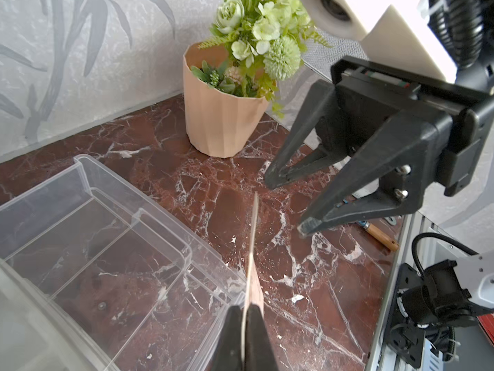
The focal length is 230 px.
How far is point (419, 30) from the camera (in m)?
0.107
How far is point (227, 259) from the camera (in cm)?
44.4
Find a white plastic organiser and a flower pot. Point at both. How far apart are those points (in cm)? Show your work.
White plastic organiser: at (0, 339), depth: about 14.8 cm
Flower pot: at (224, 117), depth: about 47.0 cm
Gap across the image: about 24.7 cm
Depth gap = 47.0 - 14.8 = 32.2 cm
Straight-line distance = sqrt(gap across the image^2 + depth gap^2) = sqrt(24.7^2 + 32.2^2) = 40.6 cm
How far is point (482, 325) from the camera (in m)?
0.510
